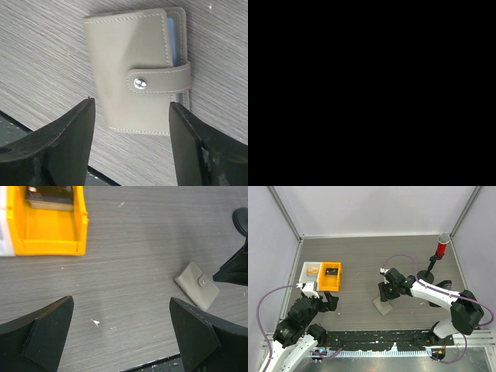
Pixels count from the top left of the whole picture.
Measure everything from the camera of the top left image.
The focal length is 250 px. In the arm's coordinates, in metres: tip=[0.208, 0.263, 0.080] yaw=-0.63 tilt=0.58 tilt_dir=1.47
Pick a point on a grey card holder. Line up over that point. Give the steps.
Grey card holder: pixel (137, 78)
Spot straight below the gripper: (147, 81)
Gap right in the image ≈ -0.008 m
Gap up in the image ≈ 0.001 m
Image right, in the arm's axes = (cos(yaw), sin(yaw)) = (cos(-0.63), sin(-0.63)) = (0.808, -0.589)
Image up, in the arm's axes = (-sin(yaw), cos(yaw)) = (0.589, 0.808)
Move = gap right × image right + gap up × image up = -0.008 × (0.808, -0.589) + 0.001 × (0.589, 0.808) = (-0.006, 0.006) m
New position = tip + move = (0.208, 0.263) + (-0.006, 0.006) = (0.202, 0.269) m
Length of the move = √((-0.006)² + 0.006²) = 0.008 m
Already lined up (within 0.02 m)? 0.008 < 0.02, so yes
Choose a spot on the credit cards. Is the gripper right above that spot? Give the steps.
Credit cards: pixel (172, 37)
Spot straight below the gripper: (147, 81)
Gap right in the image ≈ 0.016 m
Gap up in the image ≈ 0.033 m
Image right, in the arm's axes = (cos(yaw), sin(yaw)) = (cos(-0.63), sin(-0.63)) = (0.808, -0.589)
Image up, in the arm's axes = (-sin(yaw), cos(yaw)) = (0.589, 0.808)
Move = gap right × image right + gap up × image up = 0.016 × (0.808, -0.589) + 0.033 × (0.589, 0.808) = (0.032, 0.017) m
New position = tip + move = (0.208, 0.263) + (0.032, 0.017) = (0.240, 0.280) m
Length of the move = √(0.032² + 0.017²) = 0.036 m
Lined up (within 0.02 m)? 0.036 ≥ 0.02, so no
